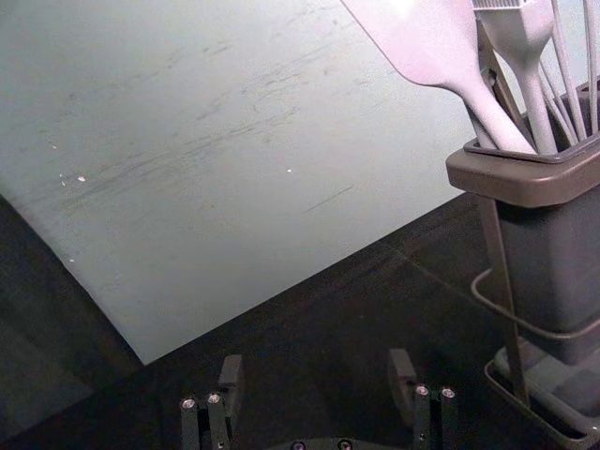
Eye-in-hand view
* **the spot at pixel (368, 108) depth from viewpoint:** 704 millimeters
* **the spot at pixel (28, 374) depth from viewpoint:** 530 millimeters
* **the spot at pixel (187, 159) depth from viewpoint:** 621 millimeters
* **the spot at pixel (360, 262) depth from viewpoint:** 414 millimeters
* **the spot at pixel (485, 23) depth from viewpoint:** 150 millimeters
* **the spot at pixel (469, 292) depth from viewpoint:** 319 millimeters
